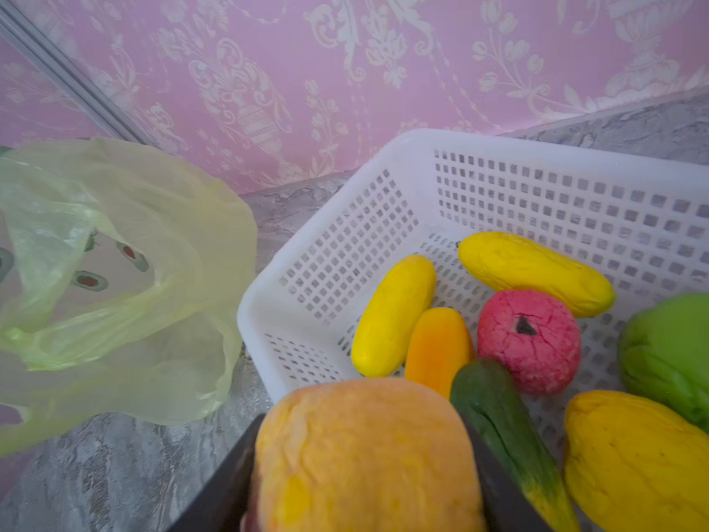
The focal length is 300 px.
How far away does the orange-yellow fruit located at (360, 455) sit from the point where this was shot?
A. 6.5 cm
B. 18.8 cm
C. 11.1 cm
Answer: A
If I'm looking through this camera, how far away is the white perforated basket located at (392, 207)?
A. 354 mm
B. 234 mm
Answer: A
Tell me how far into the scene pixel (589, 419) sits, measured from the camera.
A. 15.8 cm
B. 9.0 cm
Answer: A
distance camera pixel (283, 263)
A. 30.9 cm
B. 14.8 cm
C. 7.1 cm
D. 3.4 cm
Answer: A
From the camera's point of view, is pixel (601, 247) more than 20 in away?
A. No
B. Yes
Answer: A
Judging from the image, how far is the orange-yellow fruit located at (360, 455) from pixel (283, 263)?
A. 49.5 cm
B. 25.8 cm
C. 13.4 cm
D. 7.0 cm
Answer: B
